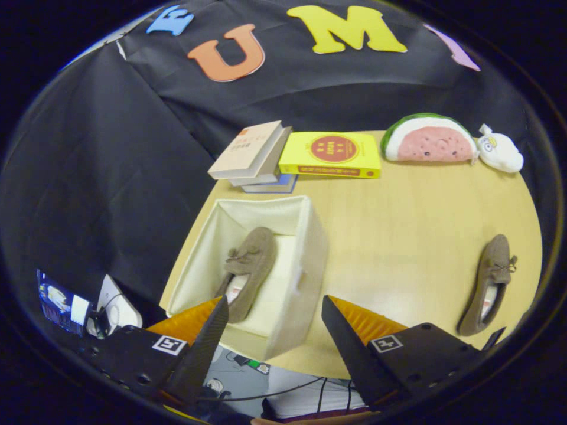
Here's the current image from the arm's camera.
**Question:** distance from camera to the open storage box at [305, 260]?
Options: 15.3 cm | 24.0 cm
**Answer:** 24.0 cm

**Question:** Is the camera more than 59 cm away from the spot at pixel [269, 118]?
Options: Yes | No
**Answer:** Yes

**Question:** which is nearer, the spot at pixel [251, 166] or the spot at pixel [178, 130]
Options: the spot at pixel [251, 166] | the spot at pixel [178, 130]
**Answer:** the spot at pixel [251, 166]

